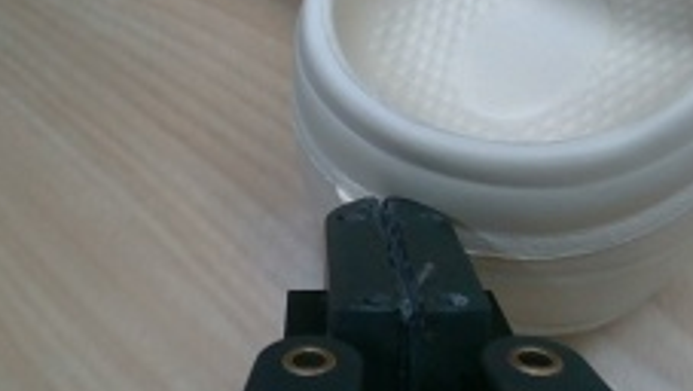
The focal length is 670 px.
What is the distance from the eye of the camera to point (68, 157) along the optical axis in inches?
7.24

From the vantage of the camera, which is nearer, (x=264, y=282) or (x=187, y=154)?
(x=264, y=282)

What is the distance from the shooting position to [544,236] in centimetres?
9.7

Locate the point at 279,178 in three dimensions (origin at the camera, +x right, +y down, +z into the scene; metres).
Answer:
(-0.018, -0.004, 0.173)

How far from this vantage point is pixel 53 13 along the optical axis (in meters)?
0.216

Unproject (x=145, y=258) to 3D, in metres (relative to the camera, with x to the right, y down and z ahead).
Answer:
(-0.050, 0.016, 0.164)

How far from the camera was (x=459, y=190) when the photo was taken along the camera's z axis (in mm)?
95

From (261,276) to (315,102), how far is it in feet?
0.211

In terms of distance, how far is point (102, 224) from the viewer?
0.171 metres

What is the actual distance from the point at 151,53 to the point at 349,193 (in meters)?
0.116

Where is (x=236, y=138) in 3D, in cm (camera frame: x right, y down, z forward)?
(-3.0, -1.5, 18.1)

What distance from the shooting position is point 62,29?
0.212m

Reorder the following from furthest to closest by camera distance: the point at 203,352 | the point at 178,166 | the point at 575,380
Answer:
the point at 178,166, the point at 203,352, the point at 575,380

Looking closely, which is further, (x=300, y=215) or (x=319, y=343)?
(x=300, y=215)

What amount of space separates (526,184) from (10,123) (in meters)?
0.161

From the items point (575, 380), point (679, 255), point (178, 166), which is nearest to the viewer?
point (575, 380)

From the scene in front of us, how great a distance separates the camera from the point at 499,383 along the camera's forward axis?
0.068 meters

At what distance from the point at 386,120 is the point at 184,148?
99 mm

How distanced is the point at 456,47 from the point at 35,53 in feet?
0.457

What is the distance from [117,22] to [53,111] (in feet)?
0.121

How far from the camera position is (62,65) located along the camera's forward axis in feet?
0.667

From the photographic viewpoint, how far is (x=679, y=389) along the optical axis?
0.443 feet

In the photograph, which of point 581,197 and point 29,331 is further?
point 29,331
